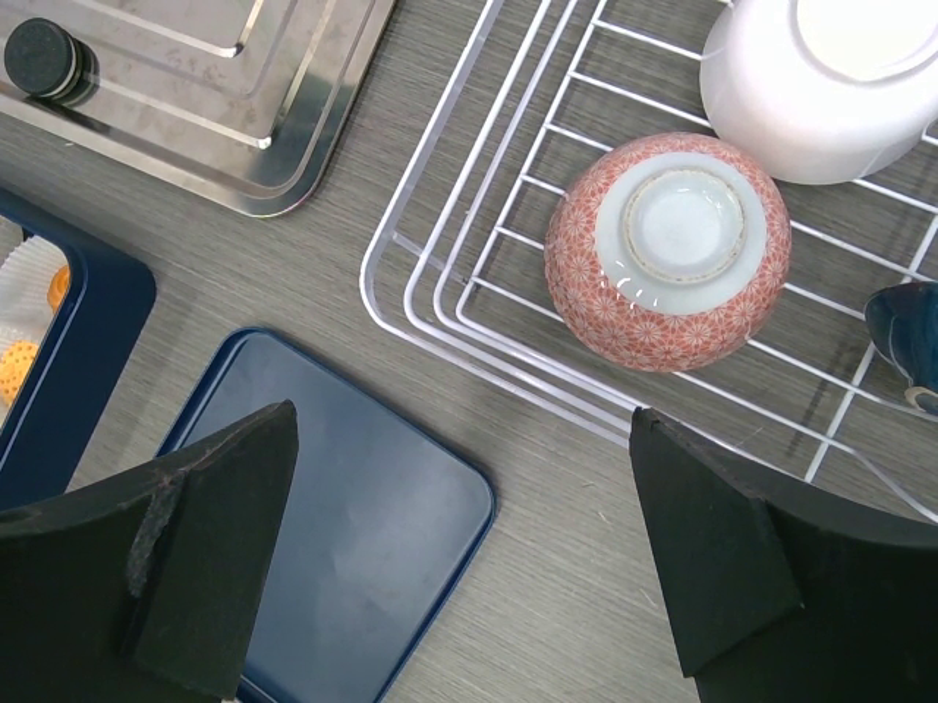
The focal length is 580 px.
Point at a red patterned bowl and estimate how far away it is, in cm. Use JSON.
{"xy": [669, 248], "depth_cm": 23.4}
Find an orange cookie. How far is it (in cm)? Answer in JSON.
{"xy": [18, 359], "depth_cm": 34.1}
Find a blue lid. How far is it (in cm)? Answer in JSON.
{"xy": [389, 516], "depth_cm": 32.2}
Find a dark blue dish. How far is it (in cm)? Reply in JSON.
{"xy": [900, 314], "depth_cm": 20.8}
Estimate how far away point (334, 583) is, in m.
0.33
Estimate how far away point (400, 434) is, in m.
0.32
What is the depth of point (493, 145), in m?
0.32
